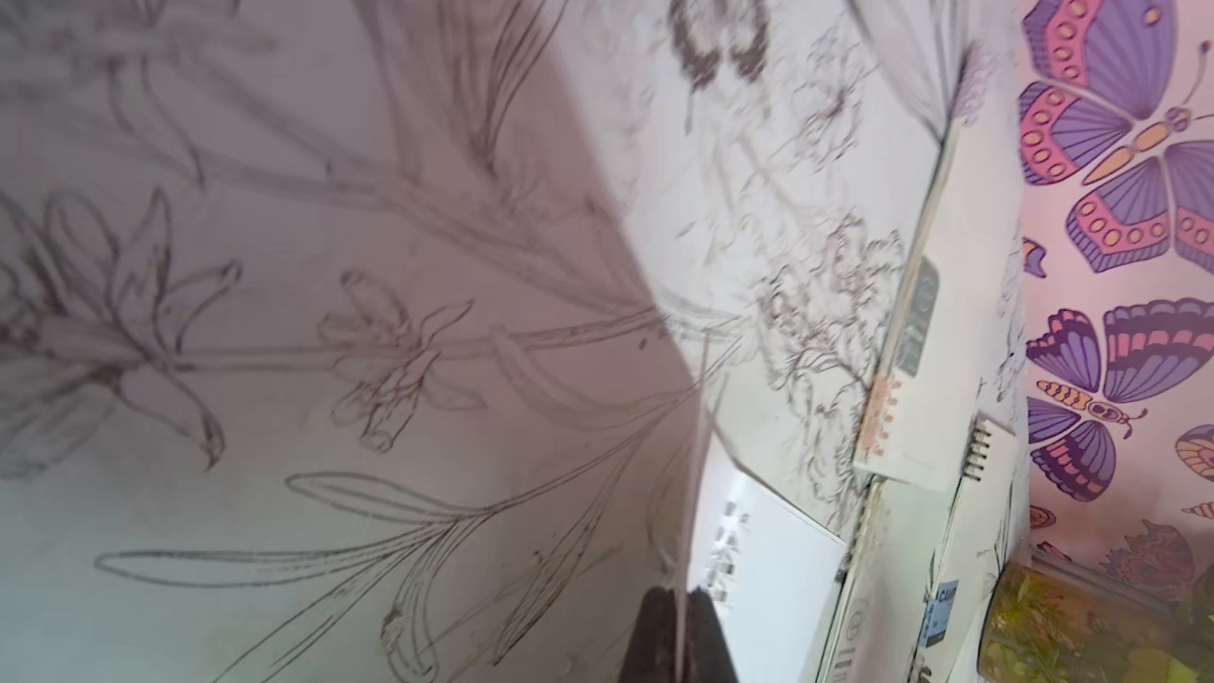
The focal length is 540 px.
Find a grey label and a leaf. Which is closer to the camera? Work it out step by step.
Grey label: at (921, 308), depth ≈ 33.1 cm
Leaf: at (150, 391), depth ≈ 9.5 cm
Depths: 9.5 < 33.1
Answer: leaf
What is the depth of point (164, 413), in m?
0.097
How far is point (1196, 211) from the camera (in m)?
0.436
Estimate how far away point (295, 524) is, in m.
0.116
